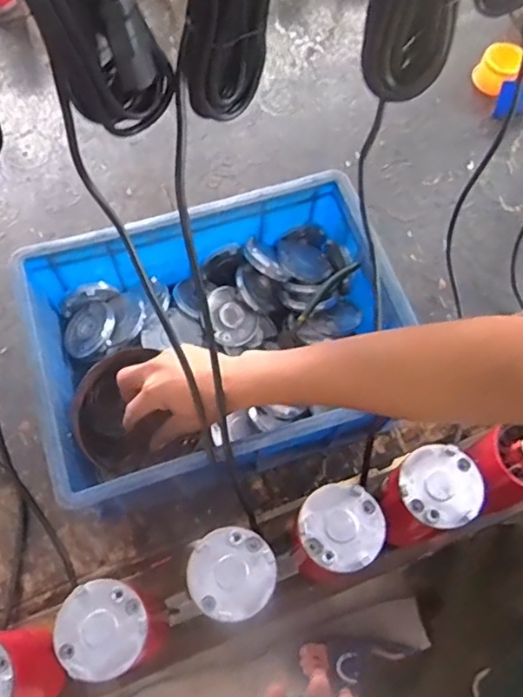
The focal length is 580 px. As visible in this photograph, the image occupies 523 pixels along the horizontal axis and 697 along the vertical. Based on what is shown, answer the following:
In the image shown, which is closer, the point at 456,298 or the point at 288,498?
the point at 288,498

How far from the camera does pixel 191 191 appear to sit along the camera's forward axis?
35.38 inches

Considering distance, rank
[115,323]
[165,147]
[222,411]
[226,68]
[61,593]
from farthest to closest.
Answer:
[165,147], [115,323], [61,593], [222,411], [226,68]

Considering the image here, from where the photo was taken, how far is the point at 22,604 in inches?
25.18

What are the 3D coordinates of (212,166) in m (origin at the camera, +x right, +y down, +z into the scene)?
(-0.076, -0.283, 0.898)

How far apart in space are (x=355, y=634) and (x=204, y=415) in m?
1.046

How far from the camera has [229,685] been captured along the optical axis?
1.314 metres

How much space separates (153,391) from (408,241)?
48.0cm

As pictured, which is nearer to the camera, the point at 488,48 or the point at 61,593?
the point at 61,593

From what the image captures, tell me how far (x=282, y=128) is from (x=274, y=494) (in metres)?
0.575

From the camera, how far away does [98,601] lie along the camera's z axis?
48.6cm

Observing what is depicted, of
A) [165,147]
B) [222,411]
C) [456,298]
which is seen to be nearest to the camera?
[222,411]

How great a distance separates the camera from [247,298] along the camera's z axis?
2.394ft

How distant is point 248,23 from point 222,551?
0.417m

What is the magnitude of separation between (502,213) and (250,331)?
17.57 inches

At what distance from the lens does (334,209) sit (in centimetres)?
73.0

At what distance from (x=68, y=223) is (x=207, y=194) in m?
0.210

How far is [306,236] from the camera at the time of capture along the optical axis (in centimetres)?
77.0

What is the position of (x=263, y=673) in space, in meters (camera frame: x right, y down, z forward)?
(0.005, 0.754, 1.333)

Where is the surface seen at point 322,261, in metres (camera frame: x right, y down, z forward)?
(0.078, -0.111, 0.742)

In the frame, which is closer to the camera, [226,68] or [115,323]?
[226,68]

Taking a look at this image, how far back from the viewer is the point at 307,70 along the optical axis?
0.981m

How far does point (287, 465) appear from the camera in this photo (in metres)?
0.710
